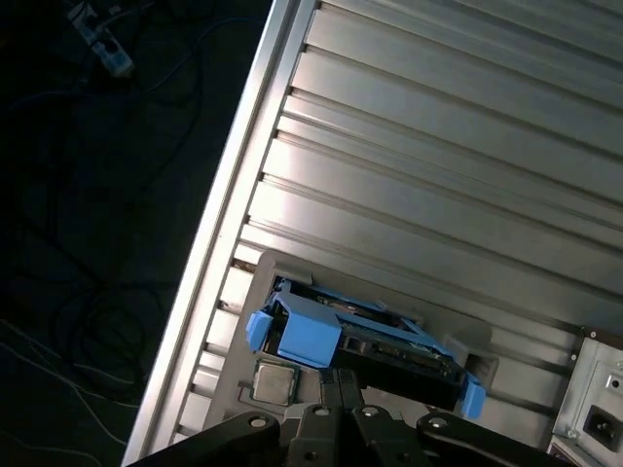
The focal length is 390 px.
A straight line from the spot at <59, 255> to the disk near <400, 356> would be 123.4 cm long.
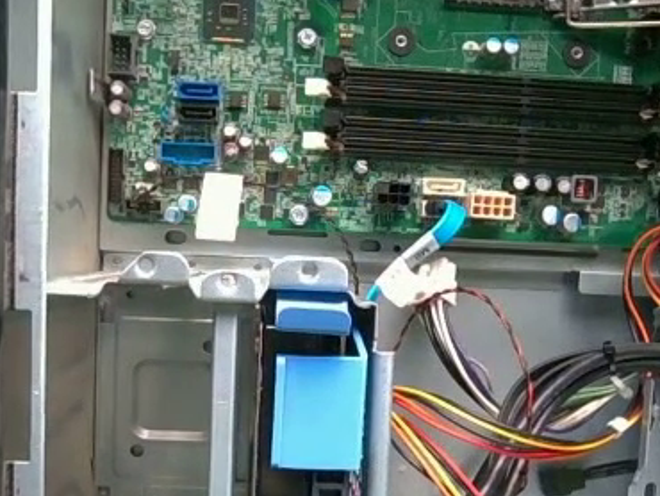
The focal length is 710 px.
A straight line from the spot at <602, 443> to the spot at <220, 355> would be 16.6 cm long.
